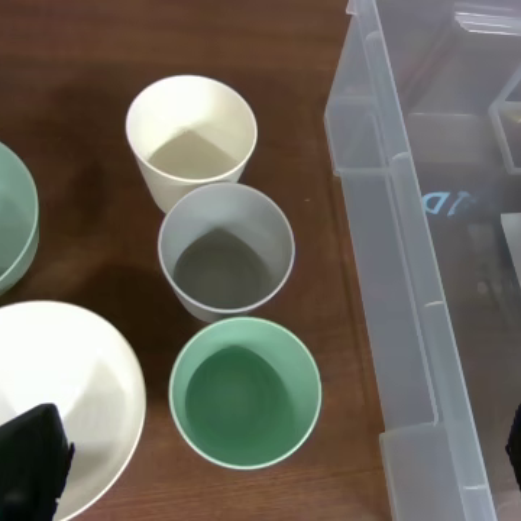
Does forward motion of 41 centimetres put the gripper's fingertips on the far side of the point level with the green cup? (yes/no)
yes
Which way along the left-right axis of the frame is the hand from the green cup?
right
